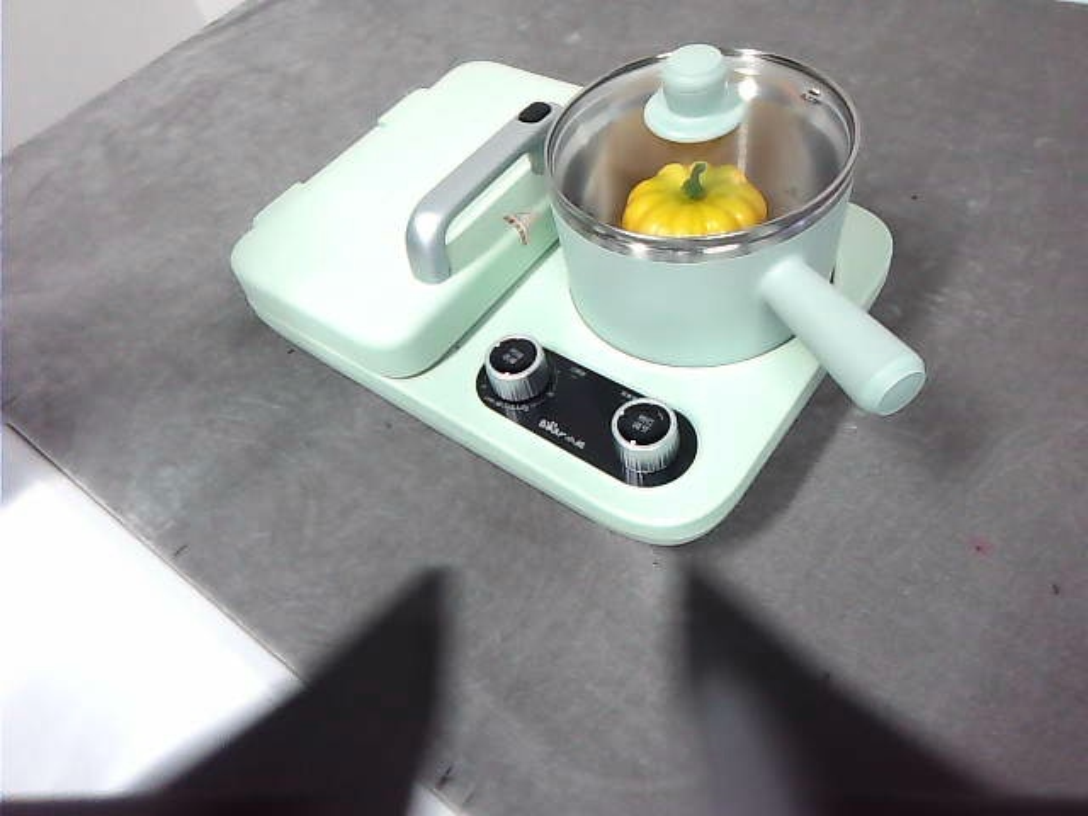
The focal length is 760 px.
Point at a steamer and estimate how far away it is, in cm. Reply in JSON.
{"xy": [689, 298], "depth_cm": 37.5}
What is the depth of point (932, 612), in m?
0.377
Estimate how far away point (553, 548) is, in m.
0.427
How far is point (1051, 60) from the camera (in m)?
0.613
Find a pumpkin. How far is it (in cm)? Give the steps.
Pixel: (696, 203)
Opposite edges: (628, 199), (765, 199)
Size in pixels = 765 − 628 = 137 px
Real size ≈ 7.5 cm
Depth = focal length × real size / size in pixels = 760 × 7.5 / 137 = 41.6 cm
